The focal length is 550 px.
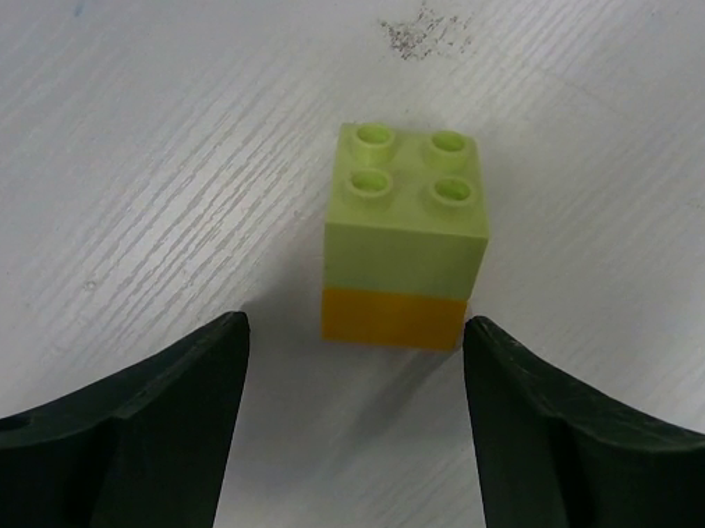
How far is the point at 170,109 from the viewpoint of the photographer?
146 mm

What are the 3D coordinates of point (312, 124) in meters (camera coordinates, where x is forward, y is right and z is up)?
(0.146, -0.011, 0.037)

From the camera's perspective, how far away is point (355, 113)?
14.6cm

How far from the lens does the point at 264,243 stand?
150 millimetres

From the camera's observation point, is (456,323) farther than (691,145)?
No

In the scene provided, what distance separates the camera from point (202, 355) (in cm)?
11.3

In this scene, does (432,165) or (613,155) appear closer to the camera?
(432,165)

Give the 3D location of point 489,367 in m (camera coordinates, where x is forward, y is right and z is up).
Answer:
(0.113, 0.029, -0.022)

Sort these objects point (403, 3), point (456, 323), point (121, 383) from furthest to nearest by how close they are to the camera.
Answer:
point (403, 3) > point (456, 323) > point (121, 383)

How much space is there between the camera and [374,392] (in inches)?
6.06

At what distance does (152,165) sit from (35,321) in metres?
0.055

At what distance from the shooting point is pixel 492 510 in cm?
11.1

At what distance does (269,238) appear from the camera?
15.0 cm

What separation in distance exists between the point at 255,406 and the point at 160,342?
0.105 feet

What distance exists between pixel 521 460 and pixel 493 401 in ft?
0.071

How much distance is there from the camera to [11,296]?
0.501 ft

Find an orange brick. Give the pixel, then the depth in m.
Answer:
(394, 318), 0.124 m

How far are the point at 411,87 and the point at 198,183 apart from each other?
6.3cm
